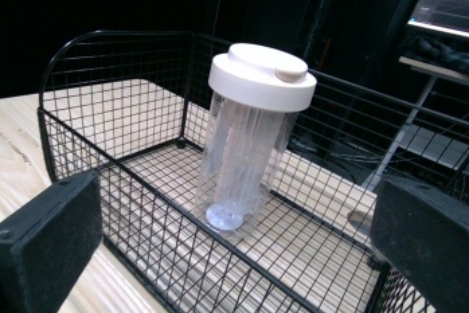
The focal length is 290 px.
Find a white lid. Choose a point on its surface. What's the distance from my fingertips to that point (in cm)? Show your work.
Where the fingertips would meet: at (229, 178), depth ≈ 11.2 cm
White lid: at (260, 77), depth ≈ 20.5 cm
Ahead = object depth − fingertip depth = 20.5 − 11.2 = 9.3 cm
Right of the fingertips ≈ 2.9 cm
Down from the fingertips ≈ -6.6 cm
Distance = √(ahead² + right² + down²) = √(9.3² + 2.9² + (-6.6)²) = 11.8 cm
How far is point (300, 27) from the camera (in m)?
1.416
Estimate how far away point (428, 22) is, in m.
1.445
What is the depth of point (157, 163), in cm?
39.9
